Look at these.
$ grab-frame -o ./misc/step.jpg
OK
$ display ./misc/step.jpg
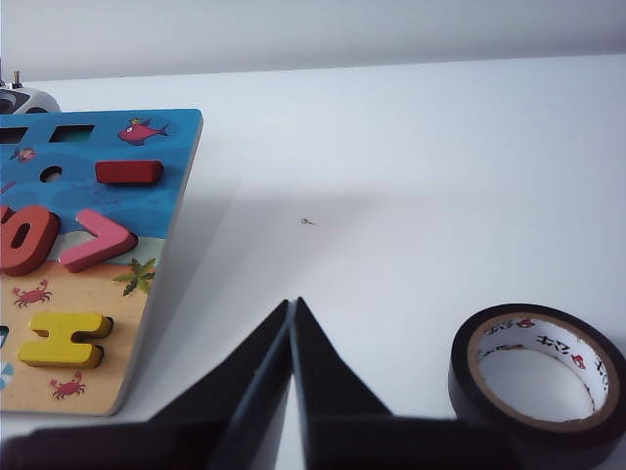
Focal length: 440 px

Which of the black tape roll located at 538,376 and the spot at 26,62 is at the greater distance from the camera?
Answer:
The spot at 26,62.
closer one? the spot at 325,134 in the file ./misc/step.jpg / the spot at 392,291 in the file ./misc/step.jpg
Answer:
The spot at 392,291 in the file ./misc/step.jpg.
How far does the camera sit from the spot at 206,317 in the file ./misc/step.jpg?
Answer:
Roughly 23 cm.
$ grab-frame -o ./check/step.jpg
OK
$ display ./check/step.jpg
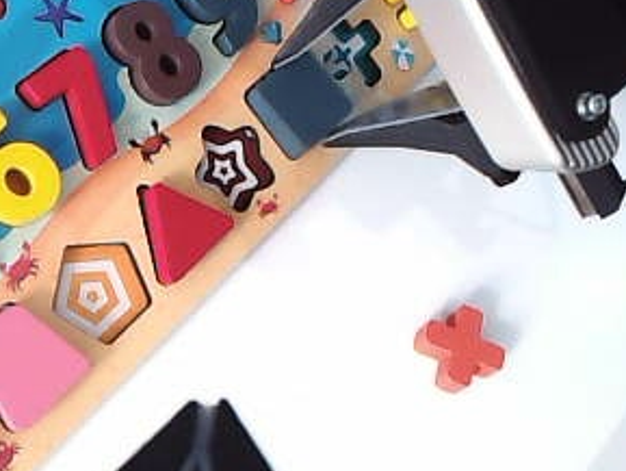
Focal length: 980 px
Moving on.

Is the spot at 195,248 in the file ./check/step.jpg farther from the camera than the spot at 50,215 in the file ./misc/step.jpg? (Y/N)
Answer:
Y.
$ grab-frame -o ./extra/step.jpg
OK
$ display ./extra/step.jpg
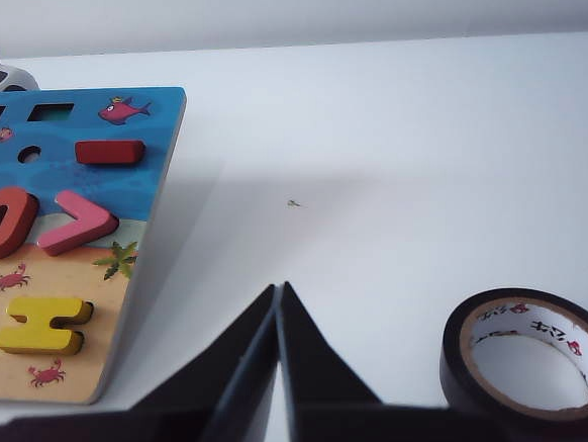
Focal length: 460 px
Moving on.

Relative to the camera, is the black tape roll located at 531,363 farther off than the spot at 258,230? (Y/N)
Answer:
N.
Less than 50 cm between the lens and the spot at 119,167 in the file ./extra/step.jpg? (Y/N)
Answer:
Y.
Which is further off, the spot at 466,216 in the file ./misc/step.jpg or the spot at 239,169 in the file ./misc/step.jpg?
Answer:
The spot at 239,169 in the file ./misc/step.jpg.
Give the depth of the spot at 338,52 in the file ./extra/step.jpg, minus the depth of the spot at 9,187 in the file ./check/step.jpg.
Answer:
19 cm.
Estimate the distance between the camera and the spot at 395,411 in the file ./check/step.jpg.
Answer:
Roughly 37 cm.
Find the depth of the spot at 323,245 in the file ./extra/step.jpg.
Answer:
Roughly 26 cm.
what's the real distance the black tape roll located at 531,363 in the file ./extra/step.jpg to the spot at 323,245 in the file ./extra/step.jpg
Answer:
Roughly 12 cm.
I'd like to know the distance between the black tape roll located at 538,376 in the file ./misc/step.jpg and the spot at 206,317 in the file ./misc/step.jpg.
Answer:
Roughly 16 cm.
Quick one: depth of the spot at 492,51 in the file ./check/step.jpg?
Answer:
Roughly 24 cm.
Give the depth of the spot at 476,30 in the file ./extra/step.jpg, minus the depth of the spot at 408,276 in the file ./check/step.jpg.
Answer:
14 cm.
